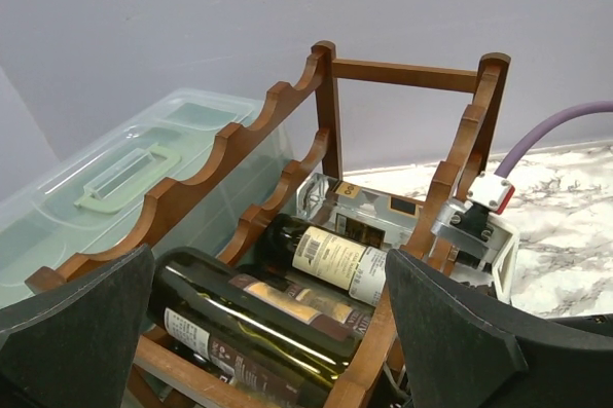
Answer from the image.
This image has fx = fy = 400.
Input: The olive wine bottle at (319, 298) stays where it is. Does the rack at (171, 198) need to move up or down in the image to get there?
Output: Down
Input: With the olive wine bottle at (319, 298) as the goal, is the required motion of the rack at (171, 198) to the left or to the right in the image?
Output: Right
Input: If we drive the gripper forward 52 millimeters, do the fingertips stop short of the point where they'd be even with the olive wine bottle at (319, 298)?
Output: Yes
